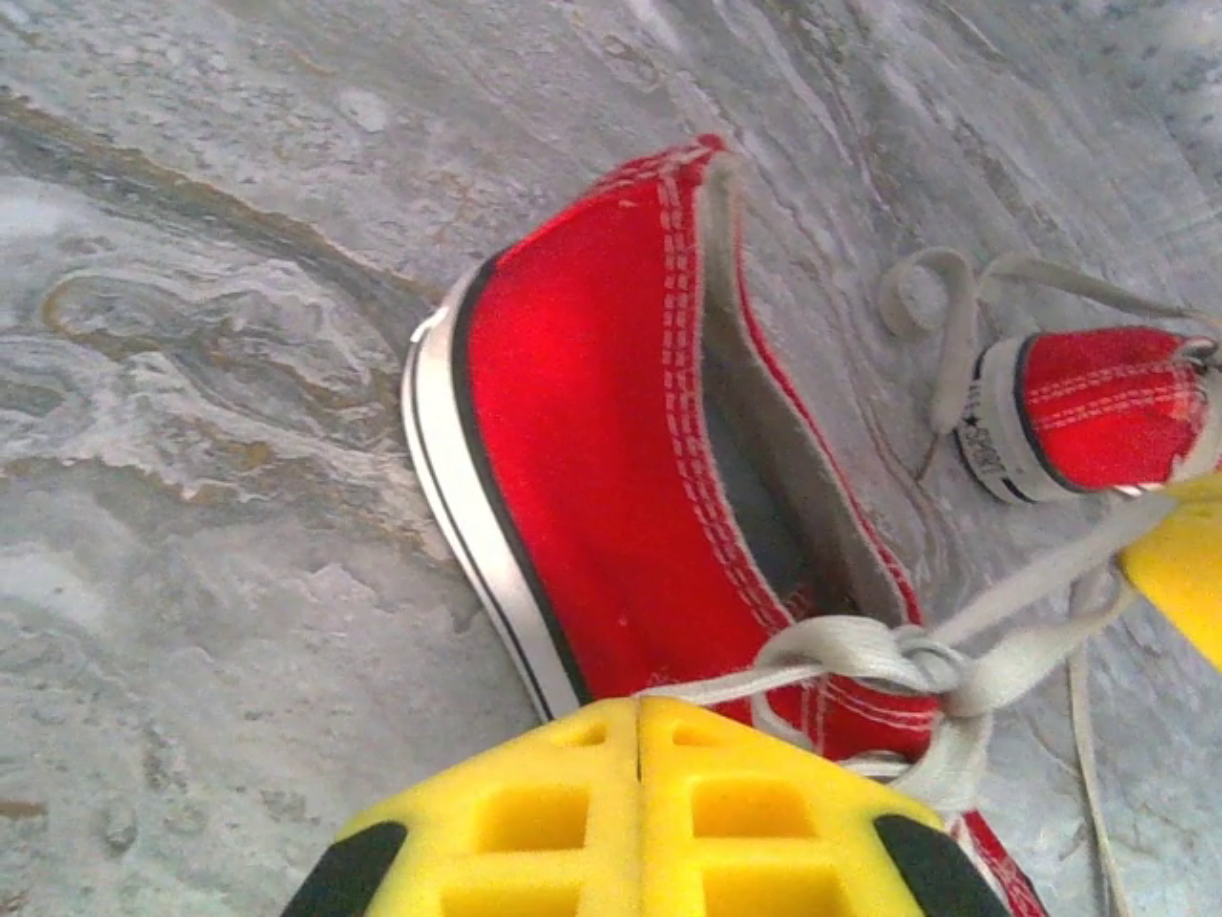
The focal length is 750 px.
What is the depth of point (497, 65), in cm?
19.4
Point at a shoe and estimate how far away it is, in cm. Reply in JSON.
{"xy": [646, 507], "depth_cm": 12.7}
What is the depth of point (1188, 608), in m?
0.15
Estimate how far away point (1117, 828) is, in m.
0.29
